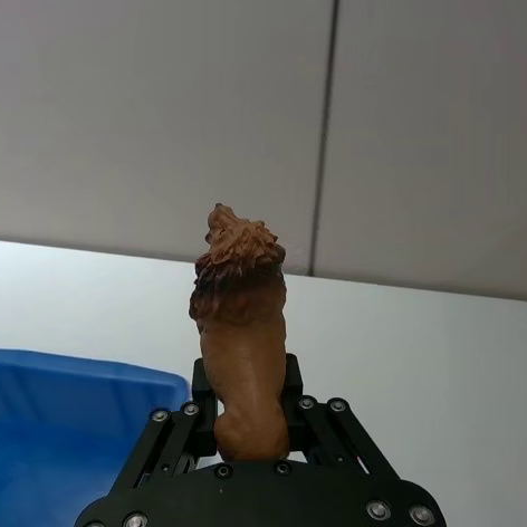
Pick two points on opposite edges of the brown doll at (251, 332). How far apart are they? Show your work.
Actual span ≈ 3.0 cm
Edges: (199, 333), (285, 332)
Span in the image = √((285 − 199)² + (333 − 332)²) = 86 px
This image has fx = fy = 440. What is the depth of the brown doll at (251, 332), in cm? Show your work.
Depth = focal length × actual span ÷ span in the image = 440 × 3.0 ÷ 86 = 15.3 cm
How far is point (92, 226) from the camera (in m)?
0.533
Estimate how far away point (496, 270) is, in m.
0.441
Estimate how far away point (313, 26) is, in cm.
35.6
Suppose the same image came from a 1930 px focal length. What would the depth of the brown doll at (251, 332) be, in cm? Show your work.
Depth = focal length × actual span ÷ span in the image = 1930 × 3.0 ÷ 86 = 67.3 cm
